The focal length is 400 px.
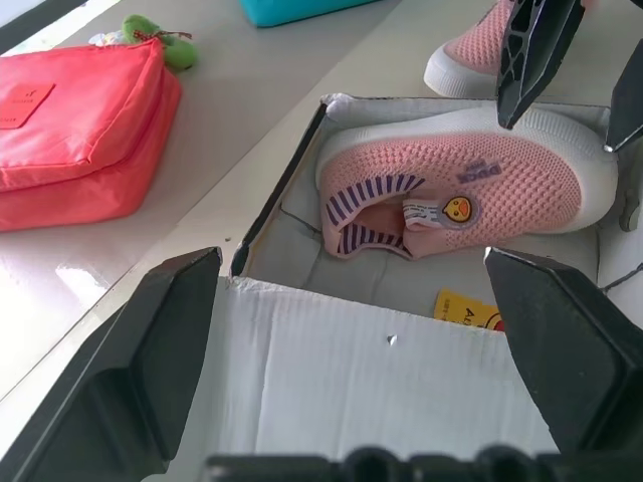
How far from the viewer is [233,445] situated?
15.1 centimetres

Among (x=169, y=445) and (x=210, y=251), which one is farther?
(x=210, y=251)

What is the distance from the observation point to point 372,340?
0.484 feet

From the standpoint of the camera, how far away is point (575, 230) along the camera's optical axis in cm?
21.8

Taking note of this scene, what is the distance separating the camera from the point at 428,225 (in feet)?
0.74

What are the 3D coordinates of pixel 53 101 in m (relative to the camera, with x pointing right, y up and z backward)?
(-0.210, 0.111, -0.308)

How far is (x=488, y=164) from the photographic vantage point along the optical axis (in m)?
0.21

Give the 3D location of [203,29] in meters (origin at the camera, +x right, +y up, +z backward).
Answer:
(-0.128, 0.233, -0.430)

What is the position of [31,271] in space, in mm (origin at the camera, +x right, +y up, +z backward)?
(-214, -22, -290)

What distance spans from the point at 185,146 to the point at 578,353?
12.96 inches

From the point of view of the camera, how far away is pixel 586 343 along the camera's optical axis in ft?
0.22

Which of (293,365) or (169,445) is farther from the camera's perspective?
(293,365)

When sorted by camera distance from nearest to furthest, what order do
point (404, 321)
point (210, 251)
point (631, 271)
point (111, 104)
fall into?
point (210, 251), point (404, 321), point (631, 271), point (111, 104)

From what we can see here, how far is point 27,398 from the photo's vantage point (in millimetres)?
234

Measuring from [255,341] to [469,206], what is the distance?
0.14 meters

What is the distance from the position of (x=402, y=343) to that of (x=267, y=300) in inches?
2.10

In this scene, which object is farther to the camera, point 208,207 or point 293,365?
point 208,207

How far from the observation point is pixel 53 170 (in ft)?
0.86

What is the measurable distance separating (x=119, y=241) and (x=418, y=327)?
0.782 feet

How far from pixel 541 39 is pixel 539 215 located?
8.7 centimetres

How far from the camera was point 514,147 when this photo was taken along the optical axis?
20.1 centimetres

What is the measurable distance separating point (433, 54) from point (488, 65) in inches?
1.81

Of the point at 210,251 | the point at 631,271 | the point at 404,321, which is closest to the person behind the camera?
the point at 210,251
